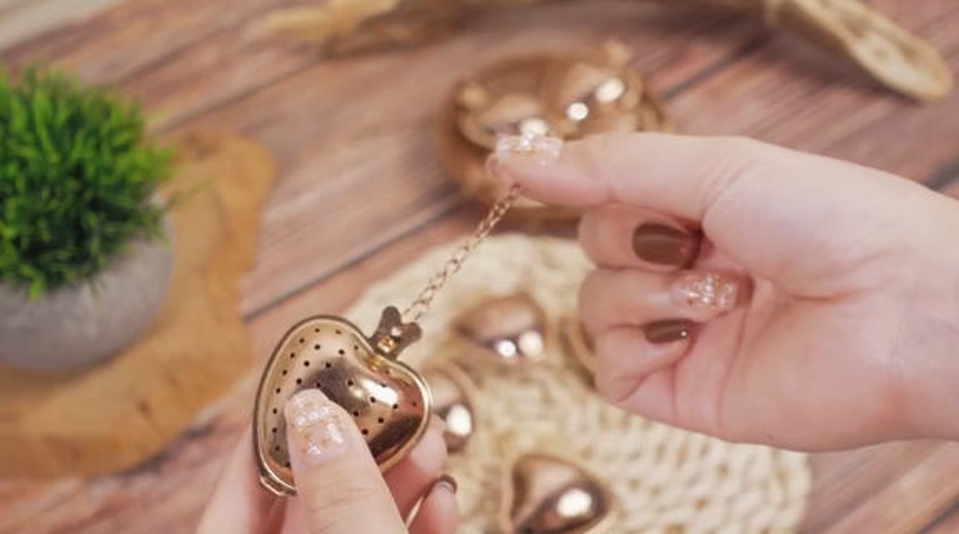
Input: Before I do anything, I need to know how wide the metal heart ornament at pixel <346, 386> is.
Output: ~1.9 inches.
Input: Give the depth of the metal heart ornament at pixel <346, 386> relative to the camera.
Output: ~13.8 inches.
